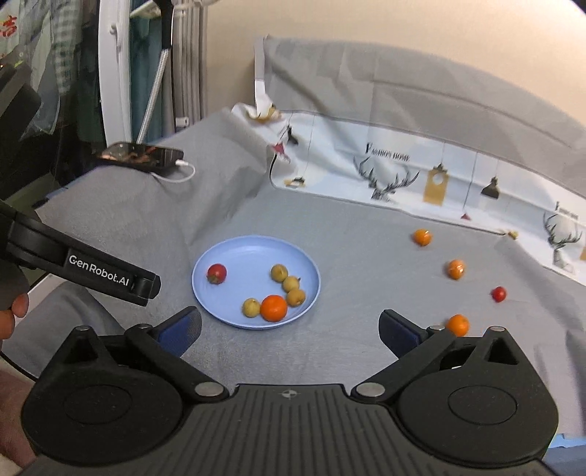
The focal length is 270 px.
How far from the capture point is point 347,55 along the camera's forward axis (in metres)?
0.62

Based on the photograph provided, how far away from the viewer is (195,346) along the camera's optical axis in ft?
1.09

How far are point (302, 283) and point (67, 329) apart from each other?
1.153 feet

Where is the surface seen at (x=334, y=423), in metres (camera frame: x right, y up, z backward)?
(0.009, -0.036, -0.046)

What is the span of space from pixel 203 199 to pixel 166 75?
0.62m

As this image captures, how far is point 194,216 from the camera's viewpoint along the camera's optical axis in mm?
453

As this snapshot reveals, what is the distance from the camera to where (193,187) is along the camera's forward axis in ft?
1.49

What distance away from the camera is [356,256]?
1.696 ft

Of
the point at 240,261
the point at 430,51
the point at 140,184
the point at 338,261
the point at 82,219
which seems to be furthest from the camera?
the point at 430,51

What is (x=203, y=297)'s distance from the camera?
38.7cm

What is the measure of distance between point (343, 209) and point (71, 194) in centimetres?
57.0

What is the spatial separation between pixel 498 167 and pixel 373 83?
417 mm

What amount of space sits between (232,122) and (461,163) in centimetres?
59.6

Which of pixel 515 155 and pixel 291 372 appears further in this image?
pixel 515 155

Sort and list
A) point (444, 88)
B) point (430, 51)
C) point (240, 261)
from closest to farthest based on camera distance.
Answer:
point (240, 261) < point (444, 88) < point (430, 51)

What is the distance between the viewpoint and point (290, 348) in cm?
35.0

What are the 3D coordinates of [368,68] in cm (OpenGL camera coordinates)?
(21.2, 48.7, -61.8)

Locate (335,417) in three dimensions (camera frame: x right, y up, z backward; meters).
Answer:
(0.009, -0.036, -0.048)

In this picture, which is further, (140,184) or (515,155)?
(515,155)

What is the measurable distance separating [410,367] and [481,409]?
0.03 m

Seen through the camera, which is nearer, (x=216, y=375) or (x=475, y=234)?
(x=216, y=375)

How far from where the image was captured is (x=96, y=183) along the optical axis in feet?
1.11

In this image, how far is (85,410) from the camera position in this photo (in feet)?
0.13
